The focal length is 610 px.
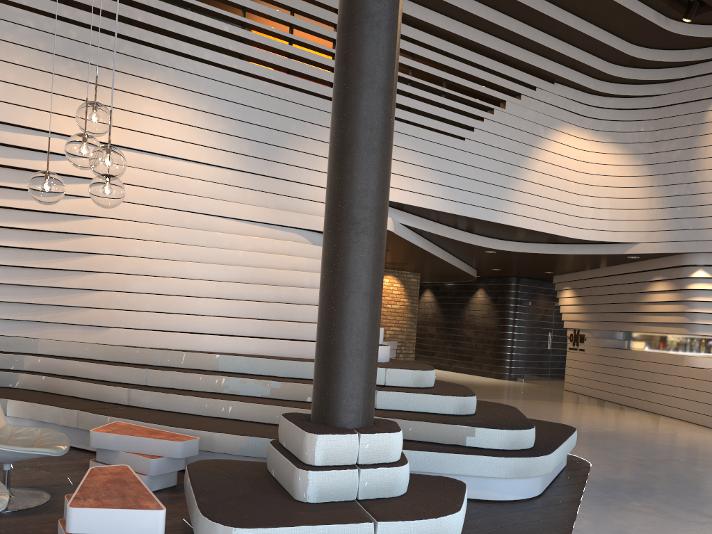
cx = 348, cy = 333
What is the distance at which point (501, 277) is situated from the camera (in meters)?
16.3

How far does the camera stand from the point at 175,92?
634 centimetres

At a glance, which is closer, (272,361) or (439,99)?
(272,361)

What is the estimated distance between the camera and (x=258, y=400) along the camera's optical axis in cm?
544

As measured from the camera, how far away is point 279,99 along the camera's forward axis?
22.9ft

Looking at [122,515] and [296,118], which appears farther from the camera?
[296,118]

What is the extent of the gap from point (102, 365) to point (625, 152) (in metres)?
8.66

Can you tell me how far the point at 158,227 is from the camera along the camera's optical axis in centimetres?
629

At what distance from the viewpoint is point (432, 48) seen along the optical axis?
829cm

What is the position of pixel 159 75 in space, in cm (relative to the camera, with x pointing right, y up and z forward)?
(-193, 263, 625)

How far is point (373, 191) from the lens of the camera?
3.46 metres

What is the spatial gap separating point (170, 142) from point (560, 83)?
21.0 ft

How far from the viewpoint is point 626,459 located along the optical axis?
6.69 m

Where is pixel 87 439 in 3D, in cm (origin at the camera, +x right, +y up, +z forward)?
(-230, -94, 541)

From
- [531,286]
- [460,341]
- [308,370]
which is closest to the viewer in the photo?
[308,370]

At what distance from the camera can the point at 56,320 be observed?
20.4 feet

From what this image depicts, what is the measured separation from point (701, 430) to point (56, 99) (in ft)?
31.5

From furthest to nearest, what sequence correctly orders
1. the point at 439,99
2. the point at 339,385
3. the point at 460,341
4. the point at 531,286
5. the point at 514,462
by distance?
the point at 460,341, the point at 531,286, the point at 439,99, the point at 514,462, the point at 339,385

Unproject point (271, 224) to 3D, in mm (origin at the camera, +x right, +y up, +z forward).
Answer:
(-889, 1253, 7041)

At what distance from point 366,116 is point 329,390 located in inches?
61.2

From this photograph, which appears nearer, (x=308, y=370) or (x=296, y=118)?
(x=308, y=370)

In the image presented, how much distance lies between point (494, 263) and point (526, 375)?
4.11 metres

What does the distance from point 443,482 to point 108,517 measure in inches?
76.9
